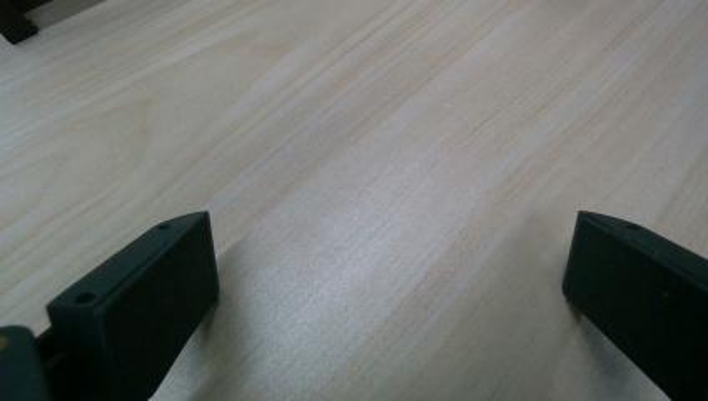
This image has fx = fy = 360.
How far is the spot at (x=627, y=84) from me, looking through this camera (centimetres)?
Approximately 16.0 centimetres.
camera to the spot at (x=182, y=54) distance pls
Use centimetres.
It's roughly 17.2 centimetres from the lens.
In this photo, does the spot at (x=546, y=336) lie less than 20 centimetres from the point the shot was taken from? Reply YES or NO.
YES.
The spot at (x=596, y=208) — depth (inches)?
Approximately 5.2 inches.
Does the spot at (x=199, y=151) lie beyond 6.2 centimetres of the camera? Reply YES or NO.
YES.
